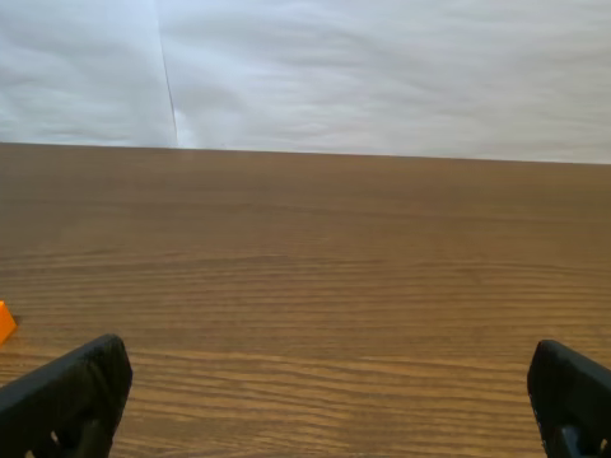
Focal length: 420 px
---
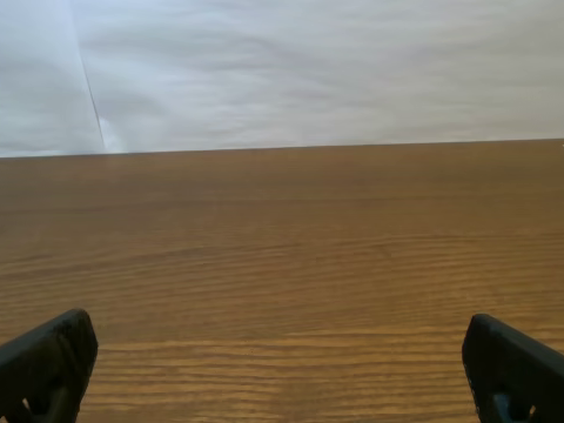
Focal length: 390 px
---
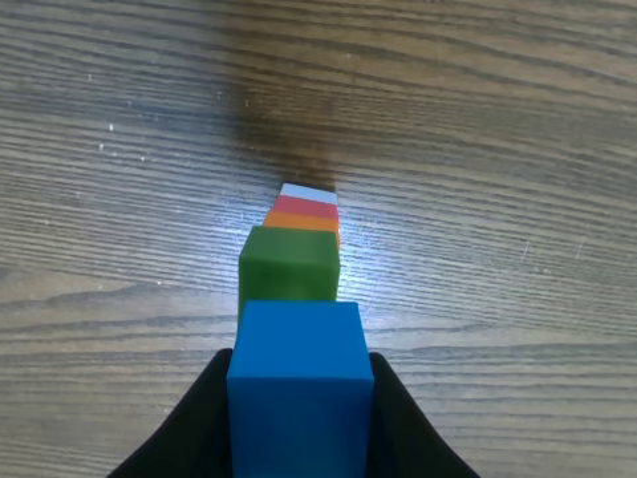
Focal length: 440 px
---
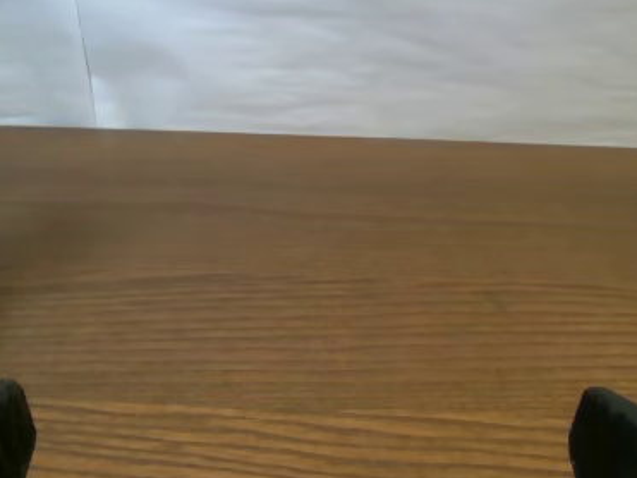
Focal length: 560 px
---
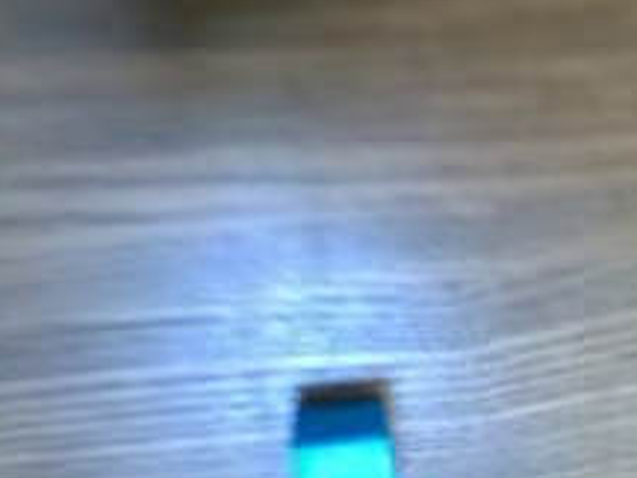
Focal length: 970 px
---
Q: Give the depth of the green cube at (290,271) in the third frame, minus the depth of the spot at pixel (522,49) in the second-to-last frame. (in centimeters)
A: -47.4 cm
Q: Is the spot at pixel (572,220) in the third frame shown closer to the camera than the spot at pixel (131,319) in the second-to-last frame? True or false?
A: true
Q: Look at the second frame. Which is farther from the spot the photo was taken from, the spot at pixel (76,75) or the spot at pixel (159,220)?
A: the spot at pixel (76,75)
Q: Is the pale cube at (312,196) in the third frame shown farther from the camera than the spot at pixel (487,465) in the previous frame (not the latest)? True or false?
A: false
